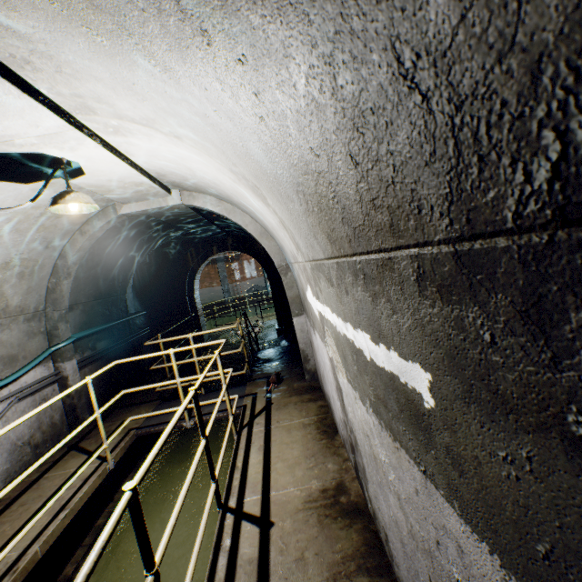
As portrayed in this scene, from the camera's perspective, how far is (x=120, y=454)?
4352 mm

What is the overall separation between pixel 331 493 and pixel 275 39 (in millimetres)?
3356

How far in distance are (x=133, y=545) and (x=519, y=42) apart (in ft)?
18.2

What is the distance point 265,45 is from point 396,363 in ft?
3.61

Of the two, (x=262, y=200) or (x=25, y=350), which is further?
(x=25, y=350)

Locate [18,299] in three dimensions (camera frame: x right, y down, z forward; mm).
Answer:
(-4215, 134, 4504)

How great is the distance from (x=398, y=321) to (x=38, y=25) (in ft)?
7.54

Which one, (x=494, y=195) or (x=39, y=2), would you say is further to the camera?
(x=39, y=2)

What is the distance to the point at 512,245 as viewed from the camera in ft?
1.49

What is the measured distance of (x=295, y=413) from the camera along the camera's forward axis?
4438 millimetres

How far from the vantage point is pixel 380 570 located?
207cm

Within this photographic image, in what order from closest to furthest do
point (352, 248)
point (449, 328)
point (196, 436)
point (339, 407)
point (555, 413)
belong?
point (555, 413) → point (449, 328) → point (352, 248) → point (339, 407) → point (196, 436)

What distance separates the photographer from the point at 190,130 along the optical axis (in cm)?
217

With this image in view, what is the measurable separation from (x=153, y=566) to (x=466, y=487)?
5.69ft

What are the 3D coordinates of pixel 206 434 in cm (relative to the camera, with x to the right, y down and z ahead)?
(-84, 144, 292)

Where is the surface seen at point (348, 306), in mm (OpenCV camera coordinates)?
(300, 78, 1511)

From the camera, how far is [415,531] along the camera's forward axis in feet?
4.63

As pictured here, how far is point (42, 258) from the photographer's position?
15.4 feet

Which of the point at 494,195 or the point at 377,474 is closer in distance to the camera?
the point at 494,195

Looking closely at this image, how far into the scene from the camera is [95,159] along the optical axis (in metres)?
3.16

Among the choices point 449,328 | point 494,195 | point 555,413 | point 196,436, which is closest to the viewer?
point 494,195

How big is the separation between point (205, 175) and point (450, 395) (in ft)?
12.0

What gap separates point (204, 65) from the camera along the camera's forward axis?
1146 millimetres
